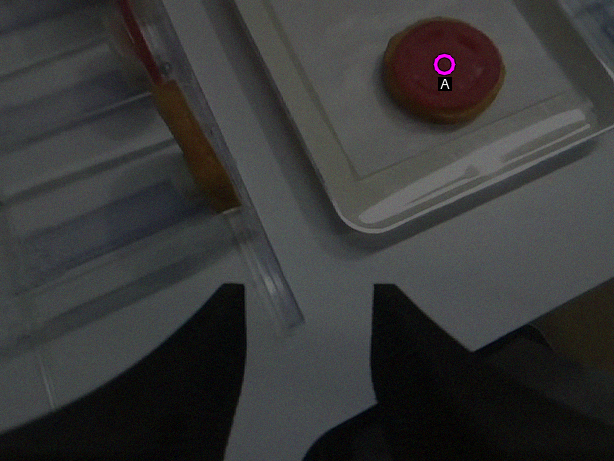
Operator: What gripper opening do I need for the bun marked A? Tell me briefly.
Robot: From the image, the width of the bun marked A is estimated at 0.096 metres.
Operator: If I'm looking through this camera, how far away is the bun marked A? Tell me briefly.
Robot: Seen from the camera, the bun marked A lies at a depth of 0.379 metres.
